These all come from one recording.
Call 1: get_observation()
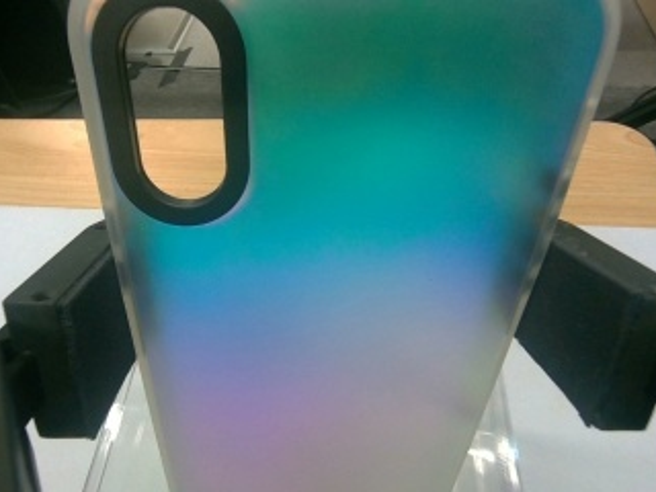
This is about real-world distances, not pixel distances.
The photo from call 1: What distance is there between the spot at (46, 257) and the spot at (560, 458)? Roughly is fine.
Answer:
0.25 m
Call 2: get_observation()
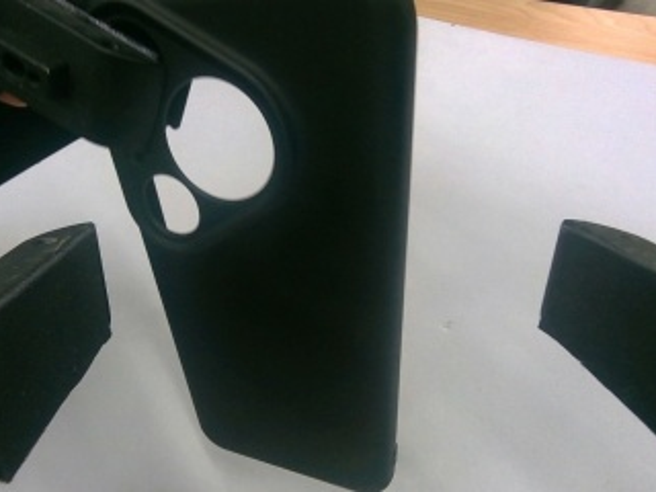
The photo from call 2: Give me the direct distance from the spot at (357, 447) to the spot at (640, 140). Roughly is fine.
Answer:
0.26 m
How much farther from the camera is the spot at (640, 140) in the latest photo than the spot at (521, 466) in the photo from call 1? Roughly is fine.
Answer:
0.11 m
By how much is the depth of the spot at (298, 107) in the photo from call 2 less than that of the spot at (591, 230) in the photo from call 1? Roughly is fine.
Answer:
0.14 m
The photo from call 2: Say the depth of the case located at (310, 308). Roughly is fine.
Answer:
0.13 m
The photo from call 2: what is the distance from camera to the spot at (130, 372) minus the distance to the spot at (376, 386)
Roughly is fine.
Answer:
0.11 m
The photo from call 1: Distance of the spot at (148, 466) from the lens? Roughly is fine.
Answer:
0.17 m
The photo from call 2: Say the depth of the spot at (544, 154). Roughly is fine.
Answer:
0.29 m
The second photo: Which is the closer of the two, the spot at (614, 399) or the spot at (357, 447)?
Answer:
The spot at (357, 447)
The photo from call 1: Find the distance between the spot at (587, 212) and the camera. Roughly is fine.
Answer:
0.27 m
